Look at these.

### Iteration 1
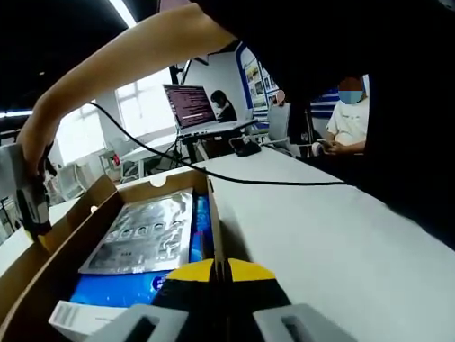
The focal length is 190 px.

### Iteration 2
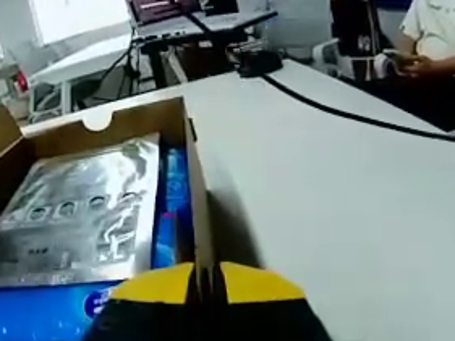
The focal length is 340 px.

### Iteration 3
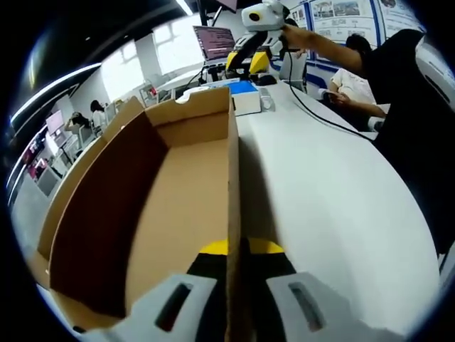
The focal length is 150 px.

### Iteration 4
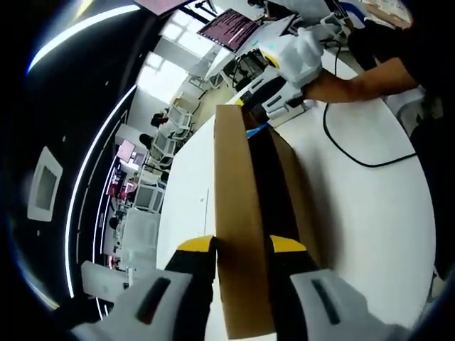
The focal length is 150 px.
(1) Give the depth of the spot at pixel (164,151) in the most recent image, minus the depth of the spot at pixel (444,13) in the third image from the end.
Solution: 190.3 cm
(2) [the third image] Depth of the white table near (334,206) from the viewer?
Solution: 14.1 cm
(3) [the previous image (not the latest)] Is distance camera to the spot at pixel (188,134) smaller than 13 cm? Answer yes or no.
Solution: no
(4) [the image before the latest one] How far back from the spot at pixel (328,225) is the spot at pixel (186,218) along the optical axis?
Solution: 3.3 cm
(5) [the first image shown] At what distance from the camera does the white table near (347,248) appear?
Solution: 17.8 cm
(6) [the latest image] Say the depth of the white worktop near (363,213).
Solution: 16.3 cm
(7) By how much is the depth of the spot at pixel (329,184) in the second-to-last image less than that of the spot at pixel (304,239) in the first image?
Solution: 5.5 cm
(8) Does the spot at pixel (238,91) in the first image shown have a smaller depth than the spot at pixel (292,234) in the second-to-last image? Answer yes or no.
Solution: no
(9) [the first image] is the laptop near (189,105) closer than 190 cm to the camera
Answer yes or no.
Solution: yes
